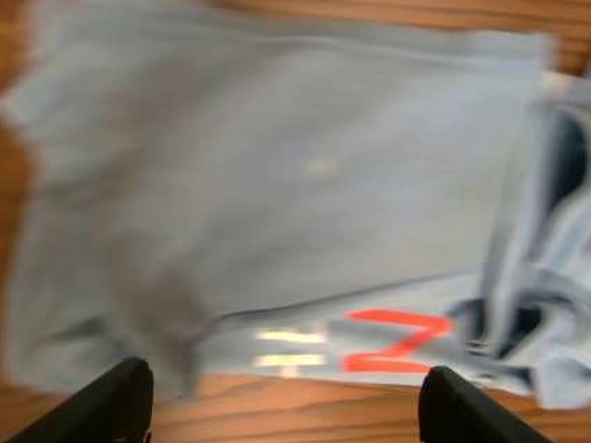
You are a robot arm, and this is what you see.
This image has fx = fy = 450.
Operator: What is the depth value of the spot at 329,235? Round it. Answer in a sentence.
Robot: The distance between the lens and the spot at 329,235 is 22cm.
Operator: In this photo, does the spot at 133,268 lie less than 9cm from the point the shot was taken from?
Robot: No
Operator: the depth at the spot at 289,220? Round it. Answer in a sentence.
Robot: The spot at 289,220 appears at a camera distance of 22cm.
Operator: Looking at this photo, what's the depth of the spot at 557,100? Round it. Answer in a sentence.
Robot: The distance from the camera to the spot at 557,100 is 22cm.
Operator: Let me know whether the spot at 388,362 is farther from the camera than 50cm.
Robot: No
Operator: Compute the depth of the spot at 271,206 in camera coordinates. Round it. Answer in a sentence.
Robot: From the lens, the spot at 271,206 is about 22cm away.
